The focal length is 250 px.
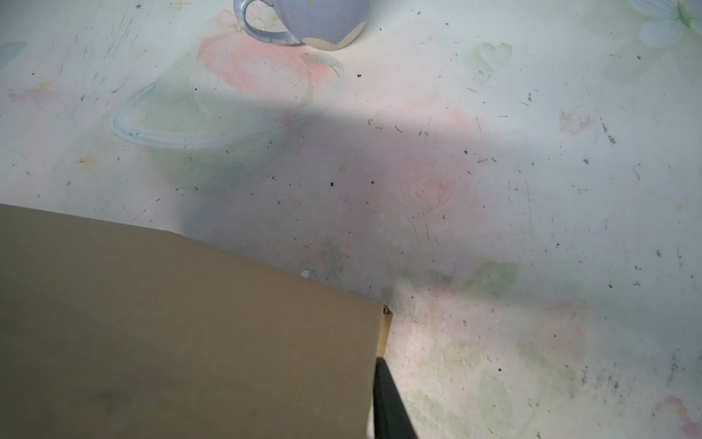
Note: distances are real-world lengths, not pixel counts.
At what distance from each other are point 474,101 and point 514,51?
7.2 centimetres

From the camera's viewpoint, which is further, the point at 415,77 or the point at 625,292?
the point at 415,77

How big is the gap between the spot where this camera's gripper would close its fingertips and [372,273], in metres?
0.136

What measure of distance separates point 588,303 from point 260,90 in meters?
0.377

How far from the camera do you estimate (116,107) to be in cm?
29.6

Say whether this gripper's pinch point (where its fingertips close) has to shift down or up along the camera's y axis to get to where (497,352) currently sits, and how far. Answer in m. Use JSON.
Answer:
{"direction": "down", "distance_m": 0.045}

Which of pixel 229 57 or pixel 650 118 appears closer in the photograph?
pixel 650 118

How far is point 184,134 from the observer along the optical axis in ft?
0.916

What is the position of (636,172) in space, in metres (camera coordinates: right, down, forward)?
(0.256, -0.050, 0.227)

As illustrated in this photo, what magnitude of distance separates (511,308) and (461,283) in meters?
0.045

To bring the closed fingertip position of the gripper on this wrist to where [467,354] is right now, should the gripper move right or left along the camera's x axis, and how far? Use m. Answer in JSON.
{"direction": "right", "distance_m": 0.094}

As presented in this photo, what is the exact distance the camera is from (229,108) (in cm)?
28.1

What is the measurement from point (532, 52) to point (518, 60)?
0.057 feet

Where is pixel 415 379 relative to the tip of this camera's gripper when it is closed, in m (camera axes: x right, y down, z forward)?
(0.050, 0.067, 0.114)

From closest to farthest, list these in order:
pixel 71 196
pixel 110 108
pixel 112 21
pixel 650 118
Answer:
pixel 650 118, pixel 71 196, pixel 110 108, pixel 112 21

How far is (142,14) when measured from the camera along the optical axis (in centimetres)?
32.4

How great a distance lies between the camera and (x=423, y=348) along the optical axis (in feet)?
0.697

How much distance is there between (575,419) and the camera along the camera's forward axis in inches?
7.59

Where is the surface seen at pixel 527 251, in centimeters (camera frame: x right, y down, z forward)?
(15.2, 1.8, 22.1)

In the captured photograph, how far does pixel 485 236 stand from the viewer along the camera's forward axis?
22.7 cm

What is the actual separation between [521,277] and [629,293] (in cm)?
8.6

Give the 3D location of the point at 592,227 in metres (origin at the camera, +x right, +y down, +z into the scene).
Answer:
(0.210, -0.002, 0.221)

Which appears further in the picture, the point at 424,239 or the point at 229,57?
the point at 229,57

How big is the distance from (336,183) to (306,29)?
0.142 metres

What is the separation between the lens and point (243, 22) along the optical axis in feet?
0.741

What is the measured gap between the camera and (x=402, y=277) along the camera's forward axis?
8.89 inches

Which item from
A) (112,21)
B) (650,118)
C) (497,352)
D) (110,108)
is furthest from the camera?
(112,21)
